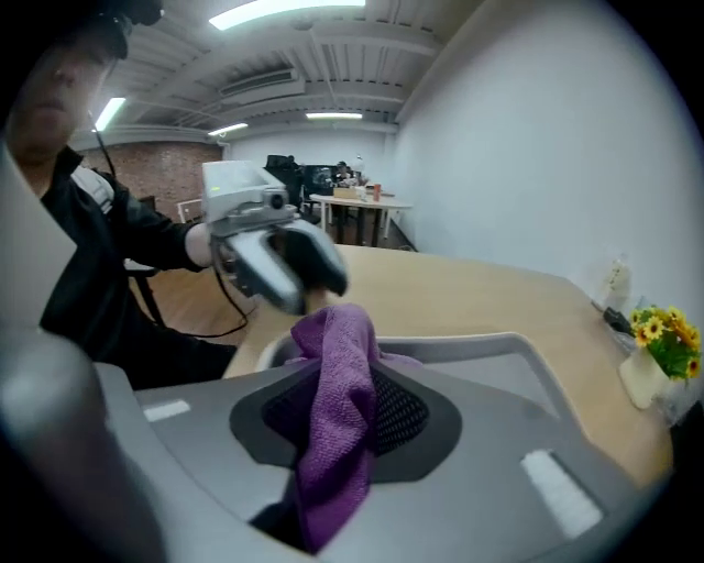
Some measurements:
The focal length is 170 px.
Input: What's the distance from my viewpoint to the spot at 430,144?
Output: Maybe 170.4 cm.
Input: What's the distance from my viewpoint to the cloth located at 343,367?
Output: Maybe 8.6 cm.
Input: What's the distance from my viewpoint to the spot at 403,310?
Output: Maybe 20.8 cm.
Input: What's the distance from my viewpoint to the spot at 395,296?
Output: Maybe 23.4 cm.
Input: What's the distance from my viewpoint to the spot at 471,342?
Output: Maybe 13.2 cm.
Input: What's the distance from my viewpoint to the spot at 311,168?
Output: Maybe 364.6 cm.
